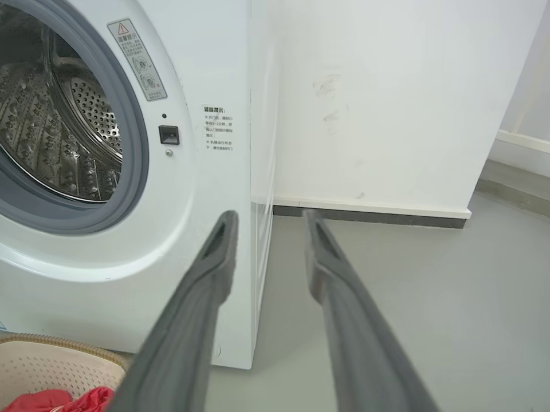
- How far away does the spot at pixel column 403, row 226 sit from the point where this was shot?
a: 48.2 centimetres
b: 104.2 centimetres
- b
- Find the depth of the spot at pixel column 376, row 186.
a: 98.2 centimetres
b: 172.6 centimetres
- a
- Need depth of the basket near column 33, row 360 from the camera.
a: 67.9 centimetres
b: 46.2 centimetres
- b
- Depth to the spot at pixel column 520, row 282, please.
a: 81.4 centimetres
b: 37.6 centimetres
c: 176.1 centimetres
- a
- How far is the spot at pixel column 336, row 145 from where the picture was taken?
a: 24.8 centimetres
b: 12.8 centimetres
c: 47.9 centimetres
d: 92.6 centimetres
- d
- Estimate the camera's range to the spot at pixel column 524, row 54.
a: 75.3 centimetres
b: 132.7 centimetres
c: 42.7 centimetres
d: 24.2 centimetres
- a
- The spot at pixel column 380, row 275 is how far from the camera?
a: 48.9 centimetres
b: 139.3 centimetres
c: 235.0 centimetres
d: 82.5 centimetres
- d
